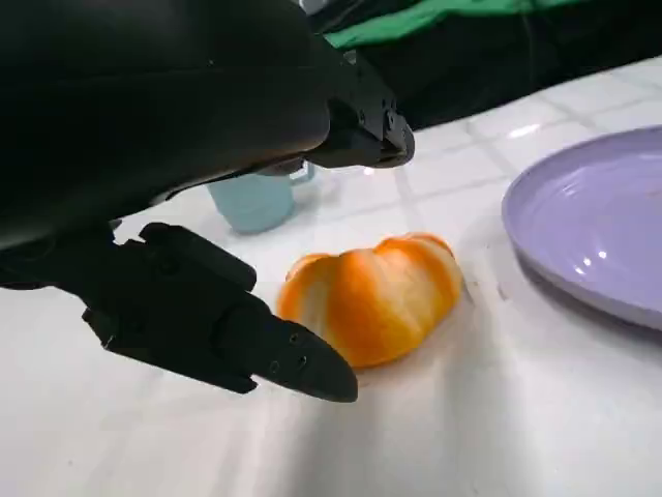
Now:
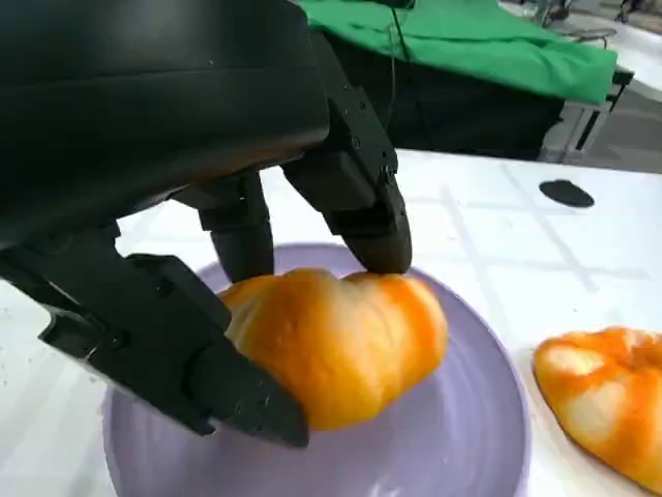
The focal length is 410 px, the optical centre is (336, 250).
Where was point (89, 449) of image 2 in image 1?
[526, 325]
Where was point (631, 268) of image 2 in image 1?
out of view
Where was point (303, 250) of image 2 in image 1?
[592, 146]
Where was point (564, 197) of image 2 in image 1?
out of view
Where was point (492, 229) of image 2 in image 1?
out of view
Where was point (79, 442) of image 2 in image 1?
[512, 324]
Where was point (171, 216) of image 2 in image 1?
[423, 184]
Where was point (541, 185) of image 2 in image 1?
out of view
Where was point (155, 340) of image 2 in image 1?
on the gripper
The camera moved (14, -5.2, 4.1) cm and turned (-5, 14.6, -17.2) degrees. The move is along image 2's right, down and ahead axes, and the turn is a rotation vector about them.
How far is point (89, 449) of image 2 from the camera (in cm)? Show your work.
In image 1: (526, 325)
Lens distortion: small
With the camera's turn undone = (526, 325) rotated by (5, -14.6, 17.2) degrees = (388, 318)
Disparity in x = 388 - 89 = 299 px
Pixels from centre = 388 - 336 = 52 px
Depth = (focal length · move right - pixels from centre · move ahead) / disparity = (410 · 14 - 52 · 4.1) / 299 = (5740 - 213.2) / 299 = 5526.8 / 299 = 18.5 cm
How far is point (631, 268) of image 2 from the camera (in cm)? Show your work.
In image 1: out of view, so can't triangulate
Depth ≈ 34.6 cm
